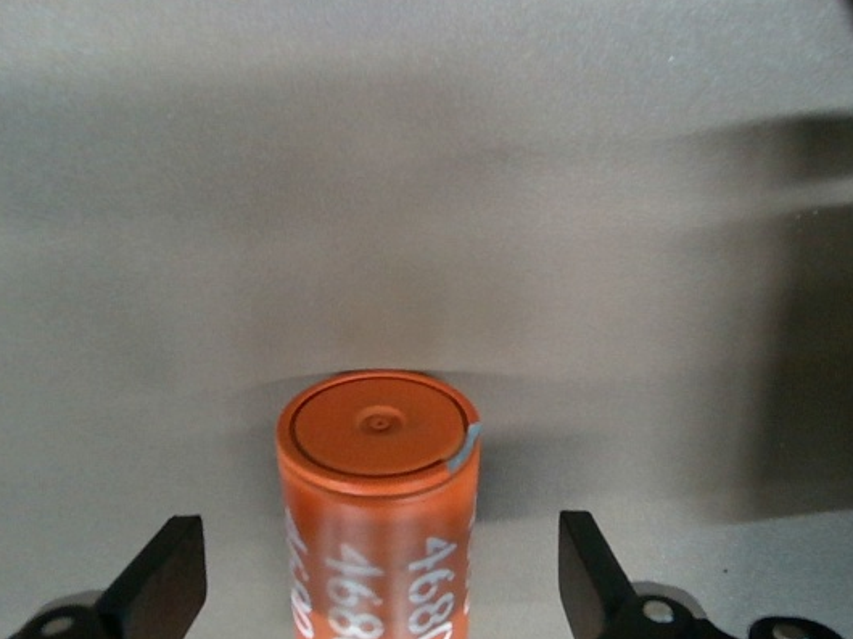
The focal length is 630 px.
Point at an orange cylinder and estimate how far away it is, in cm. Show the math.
Pixel: (377, 446)
Opposite edges: (285, 521), (472, 521)
Size in pixels = 472 - 285 = 187 px
Real size ≈ 4.0 cm
Distance = focal length * real size / size in pixels = 630 * 4.0 / 187 = 13.5 cm
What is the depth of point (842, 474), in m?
0.177
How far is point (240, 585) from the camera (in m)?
0.185
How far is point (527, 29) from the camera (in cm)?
12.8
